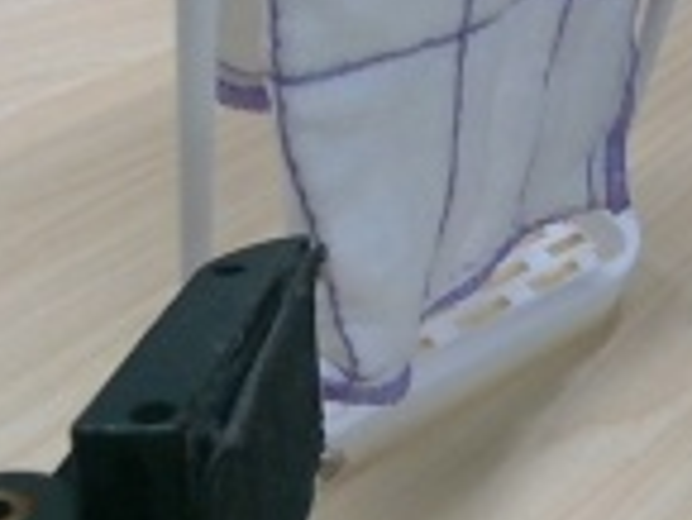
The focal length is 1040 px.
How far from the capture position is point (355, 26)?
192 millimetres

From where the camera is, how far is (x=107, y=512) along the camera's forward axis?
0.240ft

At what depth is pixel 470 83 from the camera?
227mm

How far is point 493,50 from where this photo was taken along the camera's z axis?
227 millimetres

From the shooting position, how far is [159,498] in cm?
7.2

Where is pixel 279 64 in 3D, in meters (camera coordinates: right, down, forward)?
(-0.011, -0.036, 0.194)

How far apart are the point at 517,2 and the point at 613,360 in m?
0.151

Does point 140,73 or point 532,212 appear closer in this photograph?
point 532,212

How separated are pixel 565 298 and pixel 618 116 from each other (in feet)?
0.204

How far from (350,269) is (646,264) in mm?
178

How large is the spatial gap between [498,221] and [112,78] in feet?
0.644

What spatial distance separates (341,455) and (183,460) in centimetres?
22.3

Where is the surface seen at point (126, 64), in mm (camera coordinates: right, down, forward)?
(-82, -76, 418)

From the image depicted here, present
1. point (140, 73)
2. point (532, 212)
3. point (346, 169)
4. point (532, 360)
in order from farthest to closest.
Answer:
1. point (140, 73)
2. point (532, 360)
3. point (532, 212)
4. point (346, 169)

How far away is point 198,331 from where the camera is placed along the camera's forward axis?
8.5 centimetres

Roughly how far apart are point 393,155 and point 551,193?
0.081m

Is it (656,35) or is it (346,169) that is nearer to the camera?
(346,169)

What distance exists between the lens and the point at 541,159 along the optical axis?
273mm

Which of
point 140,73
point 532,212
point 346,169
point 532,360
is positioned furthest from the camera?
point 140,73

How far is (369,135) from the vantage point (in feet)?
0.690

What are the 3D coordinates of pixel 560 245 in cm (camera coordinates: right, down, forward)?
(7.5, -0.5, 35.1)

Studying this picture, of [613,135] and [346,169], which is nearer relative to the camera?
[346,169]

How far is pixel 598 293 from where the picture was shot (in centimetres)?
32.5
